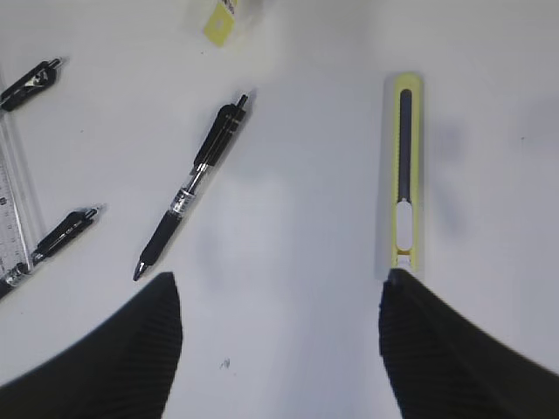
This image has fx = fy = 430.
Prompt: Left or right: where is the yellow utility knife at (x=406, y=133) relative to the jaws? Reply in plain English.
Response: Pretty sure it's right.

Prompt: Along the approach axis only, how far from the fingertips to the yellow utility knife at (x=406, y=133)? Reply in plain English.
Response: Approx. 0.140 metres.

